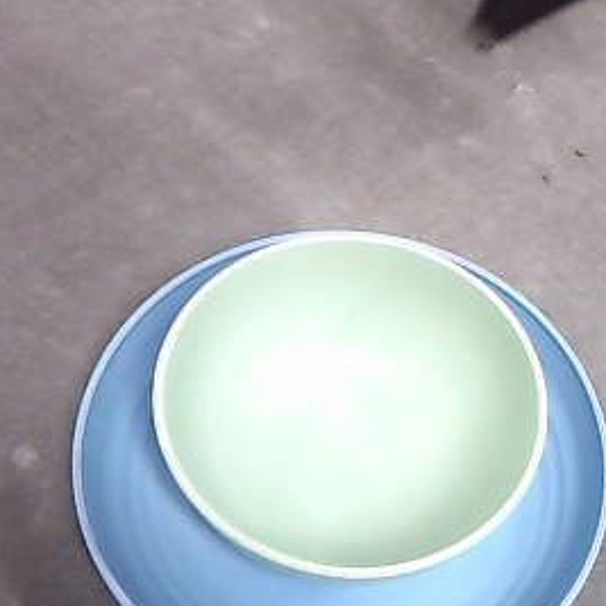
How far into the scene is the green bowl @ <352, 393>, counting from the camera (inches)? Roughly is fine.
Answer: 16 in
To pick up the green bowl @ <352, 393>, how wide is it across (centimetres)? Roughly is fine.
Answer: 14 cm
